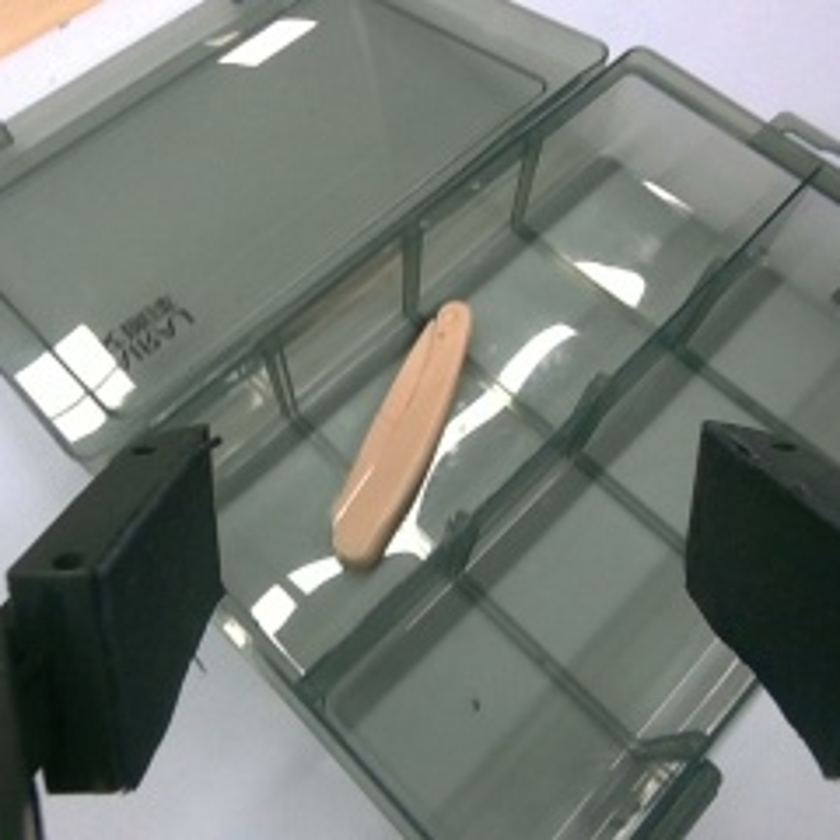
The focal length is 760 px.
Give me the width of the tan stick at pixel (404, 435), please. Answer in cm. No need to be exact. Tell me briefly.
roughly 2 centimeters
